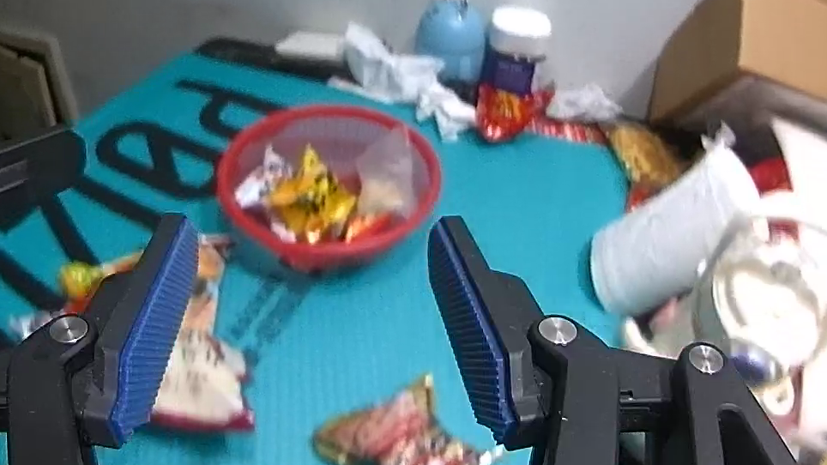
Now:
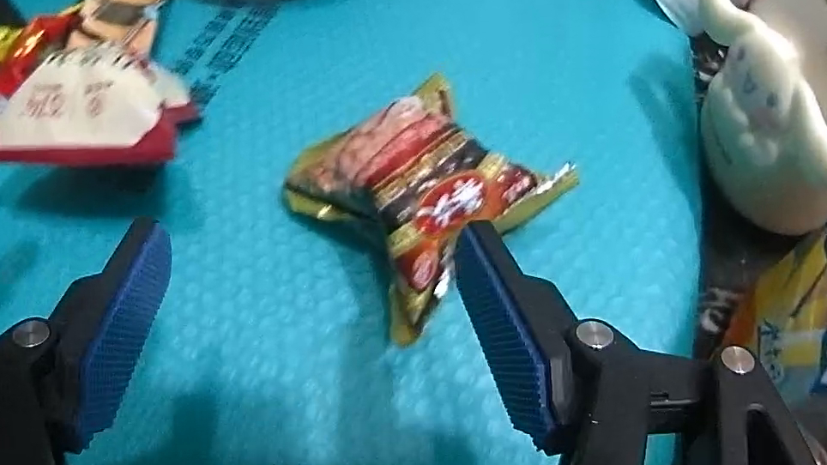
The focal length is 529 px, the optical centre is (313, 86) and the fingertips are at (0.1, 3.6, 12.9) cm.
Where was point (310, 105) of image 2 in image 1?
[333, 383]
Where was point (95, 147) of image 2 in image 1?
[181, 415]
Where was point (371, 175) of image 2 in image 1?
[377, 451]
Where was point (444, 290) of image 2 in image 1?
out of view
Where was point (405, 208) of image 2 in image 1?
out of view
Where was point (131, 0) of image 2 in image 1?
[197, 275]
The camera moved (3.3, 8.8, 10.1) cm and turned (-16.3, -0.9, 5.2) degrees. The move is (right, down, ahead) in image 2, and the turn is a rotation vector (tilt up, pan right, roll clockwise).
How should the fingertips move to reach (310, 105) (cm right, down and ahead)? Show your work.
Same point in image 1: (333, 383)
Lens distortion: too large to triangulate
Estimated depth ≈ 25.6 cm
Right of the camera = (x - centre x) × depth / focal length = (310 - 313) × 25.6 / 529 = -0.1 cm
Down from the camera = (y - centre y) × depth / focal length = (105 - 86) × 25.6 / 529 = 0.9 cm
From the fingertips = (right, down, depth) - fingertips = (-0.1, 0.9, 25.6) - (0.1, 3.6, 12.9) = (-0.2, -2.7, 12.7) cm
Between the fingers? no
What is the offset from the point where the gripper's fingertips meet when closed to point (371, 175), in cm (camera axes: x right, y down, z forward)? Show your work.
Same point in image 1: (377, 451)
Lens distortion: too large to triangulate
Estimated depth ≈ 17.3 cm
Right of the camera = (x - centre x) × depth / focal length = (371 - 313) × 17.3 / 529 = 1.9 cm
Down from the camera = (y - centre y) × depth / focal length = (175 - 86) × 17.3 / 529 = 2.9 cm
From the fingertips = (right, down, depth) - fingertips = (1.9, 2.9, 17.3) - (0.1, 3.6, 12.9) = (1.8, -0.7, 4.4) cm
Between the fingers? no
